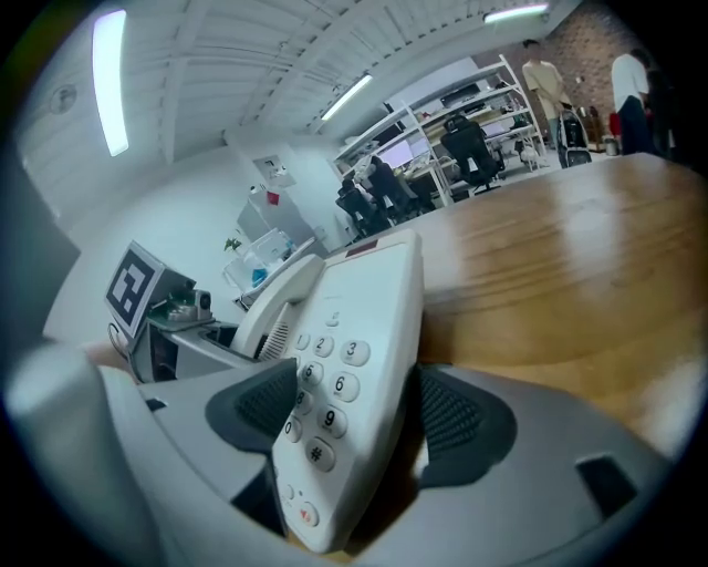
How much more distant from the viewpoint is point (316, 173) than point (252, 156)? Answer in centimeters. 102 cm
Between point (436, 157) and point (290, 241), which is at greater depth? Point (436, 157)
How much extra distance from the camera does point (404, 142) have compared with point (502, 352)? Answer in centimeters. 203 cm
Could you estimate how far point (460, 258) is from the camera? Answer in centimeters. 18 cm
